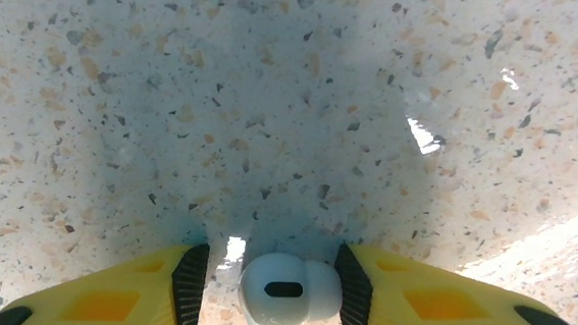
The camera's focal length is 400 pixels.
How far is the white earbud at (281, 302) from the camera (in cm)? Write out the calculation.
Actual size ≈ 2.2 cm
Opposite edges: (246, 317), (339, 280)
Apparent size = √((339 - 246)² + (317 - 280)²) = 100 px
Depth = focal length · actual size / apparent size = 400 · 2.2 / 100 = 8.8 cm
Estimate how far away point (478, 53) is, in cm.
7.6
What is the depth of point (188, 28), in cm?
7.7
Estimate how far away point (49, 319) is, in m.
0.06
